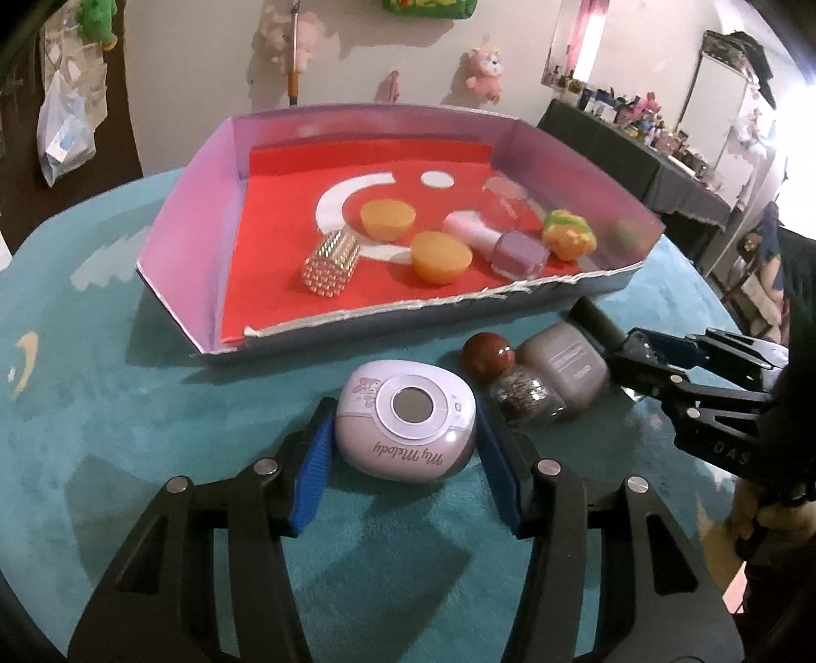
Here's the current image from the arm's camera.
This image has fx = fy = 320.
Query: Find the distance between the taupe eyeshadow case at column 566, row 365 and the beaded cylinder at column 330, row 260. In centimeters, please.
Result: 12.8 centimeters.
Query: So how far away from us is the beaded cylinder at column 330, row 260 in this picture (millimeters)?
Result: 149 millimeters.
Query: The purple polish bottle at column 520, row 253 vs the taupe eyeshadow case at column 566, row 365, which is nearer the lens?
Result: The taupe eyeshadow case.
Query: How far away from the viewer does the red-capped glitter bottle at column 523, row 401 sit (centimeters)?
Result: 11.9 centimeters.
